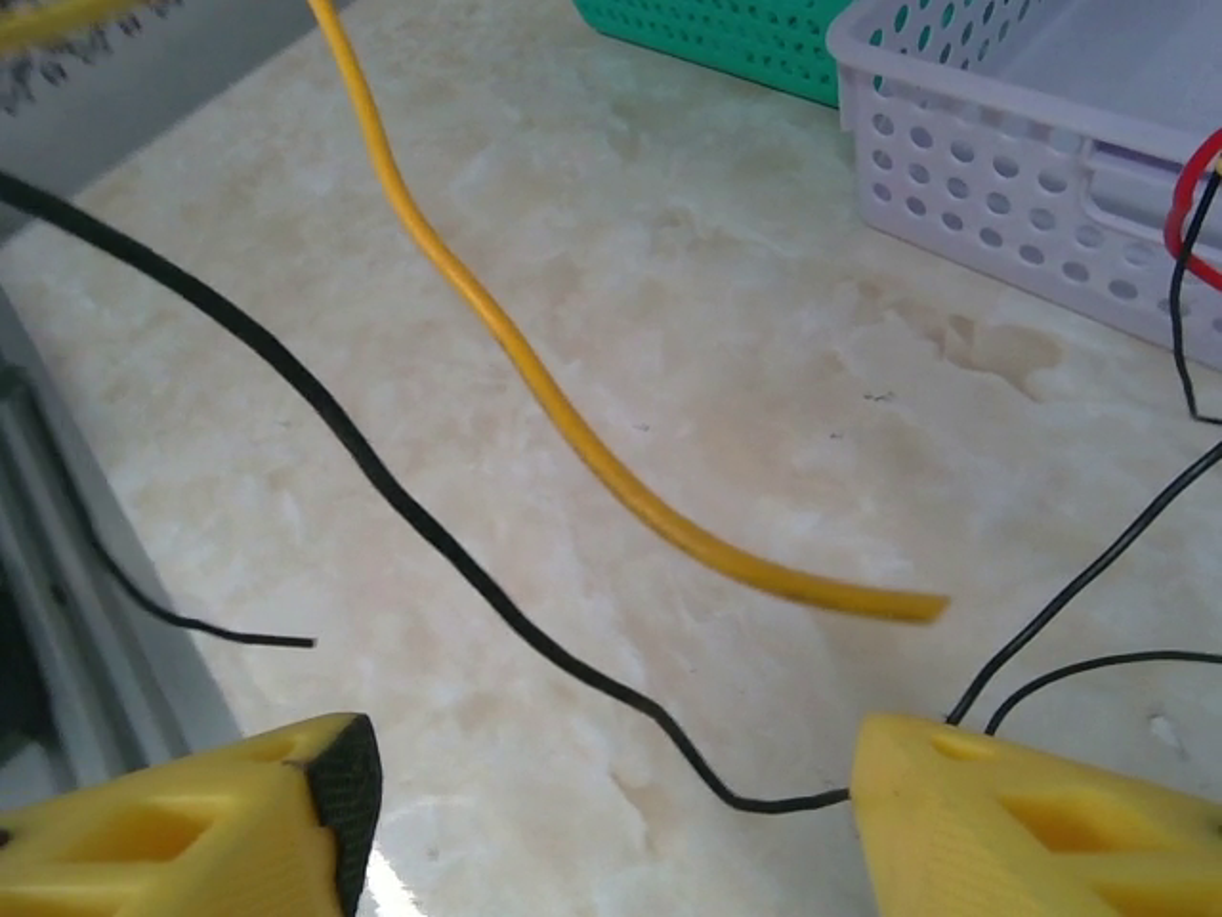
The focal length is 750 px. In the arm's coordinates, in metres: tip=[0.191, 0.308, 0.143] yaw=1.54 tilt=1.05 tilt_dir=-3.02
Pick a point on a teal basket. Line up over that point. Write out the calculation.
Teal basket: at (766, 42)
Where the gripper would land: (740, 861)
Gap right in the image ≈ 0.047 m
Gap up in the image ≈ 0.320 m
Image right, in the arm's axes = (cos(yaw), sin(yaw)) = (cos(1.54), sin(1.54)) = (0.031, 1.000)
Image up, in the arm's axes = (-sin(yaw), cos(yaw)) = (-1.000, 0.031)
Move = gap right · image right + gap up · image up = 0.047 · (0.031, 1.000) + 0.320 · (-1.000, 0.031) = (-0.319, 0.057) m
Goal = tip + move = (0.191, 0.308) + (-0.319, 0.057) = (-0.128, 0.365) m
Length of the move = √((-0.319)² + 0.057²) = 0.324 m
Lined up to begin with (within 0.02 m)? 0.324 ≥ 0.02, so no
